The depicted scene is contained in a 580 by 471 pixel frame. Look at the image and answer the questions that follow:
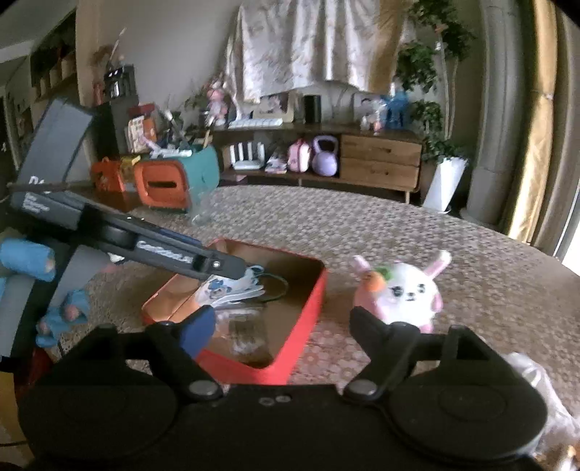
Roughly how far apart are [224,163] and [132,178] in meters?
0.992

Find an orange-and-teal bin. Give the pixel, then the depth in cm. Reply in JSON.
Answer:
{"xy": [170, 180], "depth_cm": 59.8}

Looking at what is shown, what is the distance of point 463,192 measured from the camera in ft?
5.249

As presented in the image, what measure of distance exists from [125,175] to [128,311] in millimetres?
2352

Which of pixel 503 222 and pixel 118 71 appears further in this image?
pixel 118 71

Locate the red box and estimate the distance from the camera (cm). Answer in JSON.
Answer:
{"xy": [308, 308], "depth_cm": 30.6}

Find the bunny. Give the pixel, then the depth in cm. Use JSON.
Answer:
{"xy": [405, 290], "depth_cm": 28.5}

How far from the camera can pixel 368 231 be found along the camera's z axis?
0.543 meters

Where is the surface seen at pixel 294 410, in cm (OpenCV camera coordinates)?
(0.2, 3.5, 5.0)

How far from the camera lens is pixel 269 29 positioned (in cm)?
145.6

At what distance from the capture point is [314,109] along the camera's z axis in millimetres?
1733

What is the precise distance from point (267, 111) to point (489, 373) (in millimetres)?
2129

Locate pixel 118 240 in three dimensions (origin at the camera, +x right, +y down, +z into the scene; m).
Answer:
(-0.089, -0.003, 0.125)

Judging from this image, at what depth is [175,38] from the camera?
5.581ft

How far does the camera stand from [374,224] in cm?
56.8

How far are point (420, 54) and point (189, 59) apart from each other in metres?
1.800

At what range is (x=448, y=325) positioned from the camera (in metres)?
0.325

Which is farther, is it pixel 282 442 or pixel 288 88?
pixel 288 88

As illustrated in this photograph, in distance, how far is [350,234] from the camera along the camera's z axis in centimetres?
53.9

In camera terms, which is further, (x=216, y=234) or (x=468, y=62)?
(x=468, y=62)
